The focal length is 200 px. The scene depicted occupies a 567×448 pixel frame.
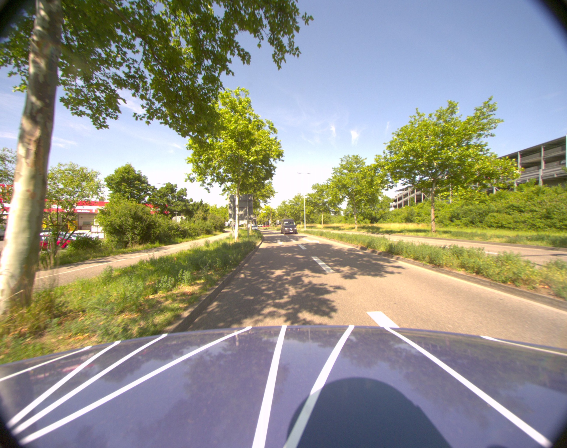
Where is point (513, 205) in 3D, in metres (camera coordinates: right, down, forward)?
(30.48, -2.74, 26.51)

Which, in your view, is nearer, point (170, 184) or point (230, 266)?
point (230, 266)

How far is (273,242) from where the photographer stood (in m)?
19.1

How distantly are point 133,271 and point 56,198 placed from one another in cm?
568

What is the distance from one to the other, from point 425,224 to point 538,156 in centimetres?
4760

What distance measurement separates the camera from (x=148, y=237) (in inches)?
643

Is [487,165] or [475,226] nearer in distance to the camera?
[487,165]

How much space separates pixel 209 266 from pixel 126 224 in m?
12.2

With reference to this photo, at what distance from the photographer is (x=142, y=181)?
25.6m

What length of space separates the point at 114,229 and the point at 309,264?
1486 cm

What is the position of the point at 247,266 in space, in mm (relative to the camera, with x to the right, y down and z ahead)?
(-1536, 1668, 8272)

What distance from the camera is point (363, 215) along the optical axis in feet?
203

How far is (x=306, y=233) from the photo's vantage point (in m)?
29.7

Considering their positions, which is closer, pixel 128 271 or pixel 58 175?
pixel 128 271

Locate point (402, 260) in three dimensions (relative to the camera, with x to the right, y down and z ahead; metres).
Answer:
(4.52, 1.31, 7.63)

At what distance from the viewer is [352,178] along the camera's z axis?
30.6 m

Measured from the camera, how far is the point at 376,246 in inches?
388

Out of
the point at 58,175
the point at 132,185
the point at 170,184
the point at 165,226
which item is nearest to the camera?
the point at 58,175

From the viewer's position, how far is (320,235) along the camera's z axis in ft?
71.4

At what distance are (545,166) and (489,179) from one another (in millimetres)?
62064

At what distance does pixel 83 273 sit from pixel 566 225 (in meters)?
35.5

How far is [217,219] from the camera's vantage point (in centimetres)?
4367

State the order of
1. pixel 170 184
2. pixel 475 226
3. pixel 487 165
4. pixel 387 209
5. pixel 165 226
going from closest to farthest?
pixel 487 165, pixel 165 226, pixel 475 226, pixel 170 184, pixel 387 209
